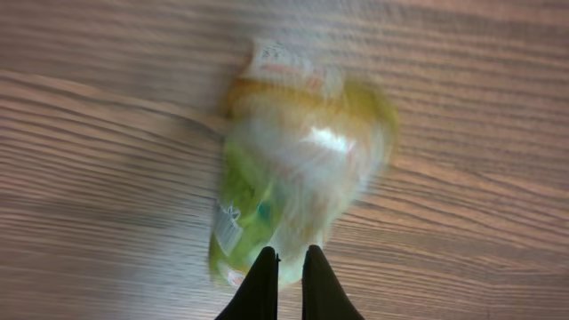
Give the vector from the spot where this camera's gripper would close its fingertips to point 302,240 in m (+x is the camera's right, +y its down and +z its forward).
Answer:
(0.013, 0.022, 0.107)

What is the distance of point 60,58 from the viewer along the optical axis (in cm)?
15.7

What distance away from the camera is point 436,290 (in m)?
0.239

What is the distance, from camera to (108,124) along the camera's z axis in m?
0.170

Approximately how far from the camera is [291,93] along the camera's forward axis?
17.8 cm

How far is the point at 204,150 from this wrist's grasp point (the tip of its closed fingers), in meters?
0.108

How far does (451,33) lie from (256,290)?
0.197m

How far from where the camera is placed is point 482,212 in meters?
0.224

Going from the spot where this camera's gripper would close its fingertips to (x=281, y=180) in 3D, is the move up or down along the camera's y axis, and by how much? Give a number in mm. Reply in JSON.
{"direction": "up", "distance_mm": 21}

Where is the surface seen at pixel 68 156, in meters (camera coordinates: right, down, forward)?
(-0.130, -0.003, 0.171)

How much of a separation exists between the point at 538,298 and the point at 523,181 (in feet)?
0.397

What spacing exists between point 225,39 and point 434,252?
0.714ft

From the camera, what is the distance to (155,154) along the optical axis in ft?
0.585

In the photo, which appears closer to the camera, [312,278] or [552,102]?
[312,278]

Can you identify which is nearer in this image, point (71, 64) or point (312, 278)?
point (312, 278)

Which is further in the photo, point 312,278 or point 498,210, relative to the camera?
point 498,210

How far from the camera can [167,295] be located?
0.675 feet

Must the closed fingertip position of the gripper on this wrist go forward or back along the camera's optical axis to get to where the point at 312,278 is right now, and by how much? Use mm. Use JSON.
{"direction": "back", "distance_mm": 22}

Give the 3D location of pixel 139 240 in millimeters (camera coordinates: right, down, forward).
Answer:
(-98, 53, 192)

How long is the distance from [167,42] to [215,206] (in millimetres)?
104

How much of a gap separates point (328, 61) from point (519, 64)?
0.135 meters

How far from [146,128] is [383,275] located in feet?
0.663

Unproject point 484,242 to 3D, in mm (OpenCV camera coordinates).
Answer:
(161, 66, 232)

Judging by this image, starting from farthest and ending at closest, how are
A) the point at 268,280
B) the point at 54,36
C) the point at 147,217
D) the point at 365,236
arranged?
the point at 365,236 → the point at 147,217 → the point at 54,36 → the point at 268,280

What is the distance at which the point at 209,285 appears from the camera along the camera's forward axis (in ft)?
0.683

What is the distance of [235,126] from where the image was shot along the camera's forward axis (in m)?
0.178

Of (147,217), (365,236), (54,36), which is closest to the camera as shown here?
(54,36)
